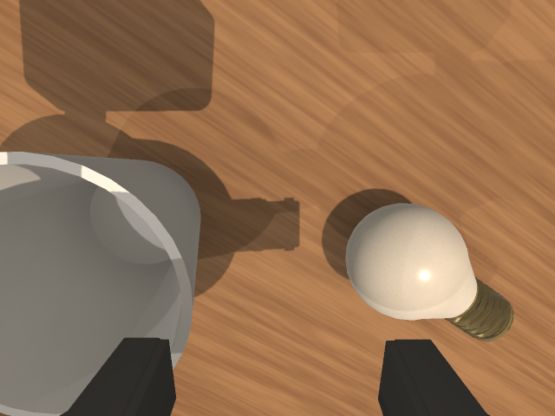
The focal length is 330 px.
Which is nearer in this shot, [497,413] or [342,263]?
[342,263]

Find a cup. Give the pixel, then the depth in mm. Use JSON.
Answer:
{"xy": [88, 269], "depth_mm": 155}

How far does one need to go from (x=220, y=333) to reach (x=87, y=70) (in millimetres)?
152

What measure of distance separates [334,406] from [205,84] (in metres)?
0.205

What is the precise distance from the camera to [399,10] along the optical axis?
0.504ft

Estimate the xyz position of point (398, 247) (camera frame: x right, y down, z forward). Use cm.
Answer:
(4.9, 1.6, 13.4)

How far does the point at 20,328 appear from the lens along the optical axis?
0.118 meters

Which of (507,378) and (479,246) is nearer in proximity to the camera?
(479,246)

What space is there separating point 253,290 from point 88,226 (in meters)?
0.092

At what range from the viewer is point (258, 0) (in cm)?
15.0

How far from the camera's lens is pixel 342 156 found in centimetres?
17.0

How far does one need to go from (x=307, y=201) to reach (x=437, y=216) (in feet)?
0.205

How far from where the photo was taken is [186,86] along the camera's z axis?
15.8 cm

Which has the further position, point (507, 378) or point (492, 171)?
point (507, 378)

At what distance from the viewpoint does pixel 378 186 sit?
175 millimetres

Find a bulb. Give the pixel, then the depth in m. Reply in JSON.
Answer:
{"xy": [422, 272], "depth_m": 0.130}

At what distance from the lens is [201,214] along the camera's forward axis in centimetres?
17.4

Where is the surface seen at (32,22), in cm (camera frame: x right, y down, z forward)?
(-10.9, -8.3, 14.7)

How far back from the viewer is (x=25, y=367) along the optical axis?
11.0cm
